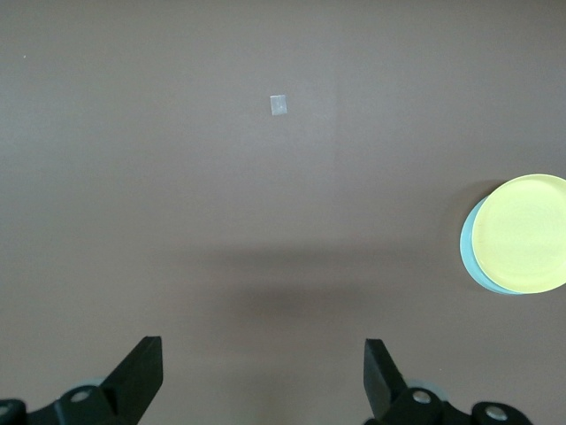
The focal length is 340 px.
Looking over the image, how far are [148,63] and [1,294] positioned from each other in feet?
1.58

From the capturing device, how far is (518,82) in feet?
1.70

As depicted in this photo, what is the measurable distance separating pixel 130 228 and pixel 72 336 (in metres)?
0.23

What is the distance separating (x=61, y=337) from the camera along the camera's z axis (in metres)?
0.61

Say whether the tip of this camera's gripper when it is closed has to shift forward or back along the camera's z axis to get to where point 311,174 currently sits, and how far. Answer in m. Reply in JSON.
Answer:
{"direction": "forward", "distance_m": 0.387}

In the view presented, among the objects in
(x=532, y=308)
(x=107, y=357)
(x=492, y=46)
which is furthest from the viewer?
(x=107, y=357)

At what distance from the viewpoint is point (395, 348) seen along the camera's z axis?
1.901 ft

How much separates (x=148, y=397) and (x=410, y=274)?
19.80 inches

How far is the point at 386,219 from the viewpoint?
55.6 centimetres

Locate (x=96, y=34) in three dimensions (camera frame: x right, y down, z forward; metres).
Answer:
(-0.298, -0.287, 0.535)

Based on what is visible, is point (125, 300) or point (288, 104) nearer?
point (288, 104)

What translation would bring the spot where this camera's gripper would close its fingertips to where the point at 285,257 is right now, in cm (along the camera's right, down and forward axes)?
(0.9, 0.6, 40.7)

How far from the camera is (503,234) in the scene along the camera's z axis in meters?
0.52

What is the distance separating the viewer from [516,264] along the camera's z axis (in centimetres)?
52.4

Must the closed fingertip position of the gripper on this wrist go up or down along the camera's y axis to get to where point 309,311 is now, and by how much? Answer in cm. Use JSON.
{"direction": "down", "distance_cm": 9.8}

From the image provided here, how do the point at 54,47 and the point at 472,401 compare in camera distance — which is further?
the point at 472,401

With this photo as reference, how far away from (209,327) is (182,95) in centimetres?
38.9

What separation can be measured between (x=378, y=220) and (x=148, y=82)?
1.417 ft

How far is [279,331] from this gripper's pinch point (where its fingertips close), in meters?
0.44

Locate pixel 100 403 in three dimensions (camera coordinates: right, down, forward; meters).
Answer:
(-0.055, 0.056, 0.101)

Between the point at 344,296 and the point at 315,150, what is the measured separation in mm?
244

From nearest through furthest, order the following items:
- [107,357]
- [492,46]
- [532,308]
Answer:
[492,46] < [532,308] < [107,357]

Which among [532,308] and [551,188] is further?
[532,308]

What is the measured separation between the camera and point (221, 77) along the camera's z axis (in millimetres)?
538

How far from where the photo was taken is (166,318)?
593 mm

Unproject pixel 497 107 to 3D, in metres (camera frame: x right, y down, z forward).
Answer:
(0.327, -0.168, 0.524)

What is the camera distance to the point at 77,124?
558mm
